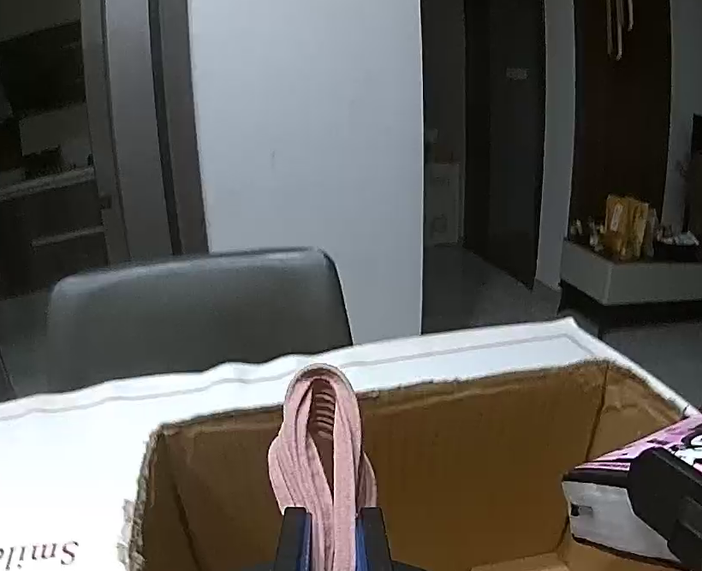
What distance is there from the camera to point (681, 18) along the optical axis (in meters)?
2.20

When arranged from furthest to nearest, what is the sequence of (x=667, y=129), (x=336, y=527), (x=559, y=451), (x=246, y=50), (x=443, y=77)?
(x=443, y=77) > (x=667, y=129) > (x=246, y=50) > (x=559, y=451) > (x=336, y=527)

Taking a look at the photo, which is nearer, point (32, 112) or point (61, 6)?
point (61, 6)

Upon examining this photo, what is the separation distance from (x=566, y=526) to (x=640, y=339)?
89.17 inches

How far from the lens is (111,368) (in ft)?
1.84

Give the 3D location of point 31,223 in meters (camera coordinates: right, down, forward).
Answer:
(-1.964, -0.471, 2.845)

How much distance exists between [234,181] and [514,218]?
84.83 inches

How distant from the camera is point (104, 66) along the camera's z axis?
1.32m

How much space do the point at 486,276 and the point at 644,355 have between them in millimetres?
1218

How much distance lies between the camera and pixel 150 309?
582mm

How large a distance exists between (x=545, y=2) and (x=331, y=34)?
5.682 ft

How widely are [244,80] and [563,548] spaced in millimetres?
1213

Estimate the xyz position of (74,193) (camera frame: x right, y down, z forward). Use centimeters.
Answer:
(-166.2, -62.6, 287.9)

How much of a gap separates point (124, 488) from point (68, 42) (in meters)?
3.31

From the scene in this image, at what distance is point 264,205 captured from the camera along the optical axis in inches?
52.37

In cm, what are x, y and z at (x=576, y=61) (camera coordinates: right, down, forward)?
(105.5, -111.0, 219.0)

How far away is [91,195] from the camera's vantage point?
290.8 cm

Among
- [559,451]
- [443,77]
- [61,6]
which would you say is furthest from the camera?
[443,77]

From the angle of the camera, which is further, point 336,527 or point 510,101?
point 510,101

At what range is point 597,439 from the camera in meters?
0.26

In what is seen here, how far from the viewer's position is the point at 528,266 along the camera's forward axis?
2.91 metres

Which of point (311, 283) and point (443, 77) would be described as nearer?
point (311, 283)

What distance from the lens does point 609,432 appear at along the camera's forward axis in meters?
0.25
